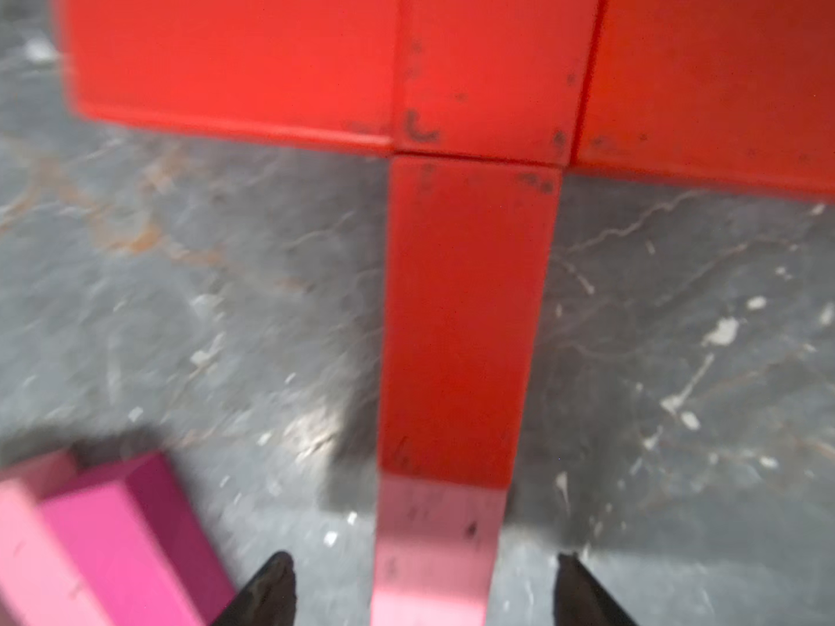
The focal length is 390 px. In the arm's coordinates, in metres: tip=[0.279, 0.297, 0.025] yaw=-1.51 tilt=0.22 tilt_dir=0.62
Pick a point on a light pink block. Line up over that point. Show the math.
Light pink block: pixel (426, 605)
Going straight down, the gripper lands at: (432, 571)
Error right in the picture ≈ -0.001 m
Error up in the picture ≈ -0.010 m
Picture right, in the arm's axes = (cos(yaw), sin(yaw)) = (cos(-1.51), sin(-1.51)) = (0.061, -0.998)
Picture up, in the arm's axes = (-sin(yaw), cos(yaw)) = (0.998, 0.061)
Move = error right × picture right + error up × picture up = -0.001 × (0.061, -0.998) + (-0.010) × (0.998, 0.061) = (-0.010, 0.000) m
Target = tip + move = (0.279, 0.297) + (-0.010, 0.000) = (0.269, 0.297) m
Length of the move = √((-0.010)² + 0.000²) = 0.010 m
Already lined up (within 0.02 m)? 0.010 < 0.02, so yes
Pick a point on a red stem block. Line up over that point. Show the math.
Red stem block: pixel (465, 313)
Going straight down, the gripper lands at: (432, 571)
Error right in the picture ≈ 0.007 m
Error up in the picture ≈ 0.060 m
Picture right, in the arm's axes = (cos(yaw), sin(yaw)) = (cos(-1.51), sin(-1.51)) = (0.061, -0.998)
Picture up, in the arm's axes = (-sin(yaw), cos(yaw)) = (0.998, 0.061)
Move = error right × picture right + error up × picture up = 0.007 × (0.061, -0.998) + 0.060 × (0.998, 0.061) = (0.060, -0.003) m
Target = tip + move = (0.279, 0.297) + (0.060, -0.003) = (0.339, 0.294) m
Length of the move = √(0.060² + (-0.003)²) = 0.060 m
Already lined up (within 0.02 m)? 0.060 ≥ 0.02, so no
